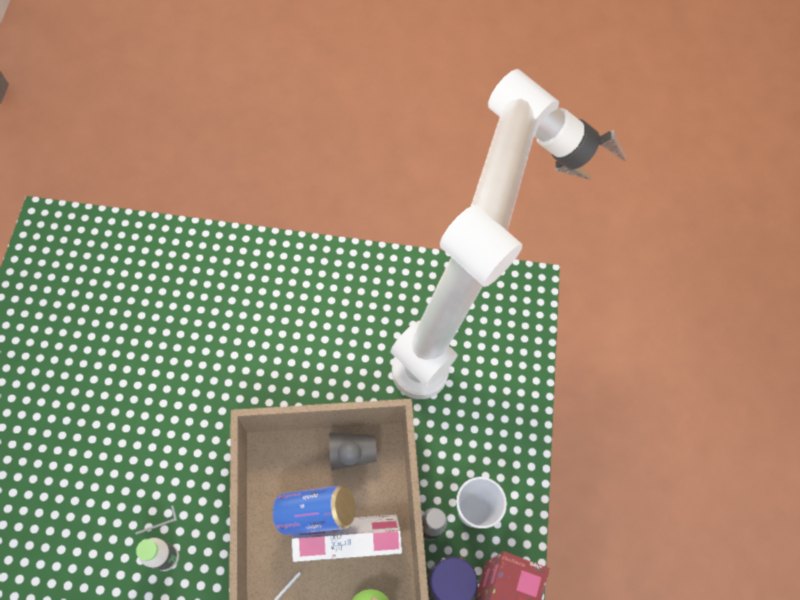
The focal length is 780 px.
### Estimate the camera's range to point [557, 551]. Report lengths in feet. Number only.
6.6

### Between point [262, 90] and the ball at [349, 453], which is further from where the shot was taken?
point [262, 90]

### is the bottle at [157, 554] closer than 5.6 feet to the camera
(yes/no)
yes

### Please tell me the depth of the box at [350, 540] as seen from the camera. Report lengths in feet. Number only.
4.1

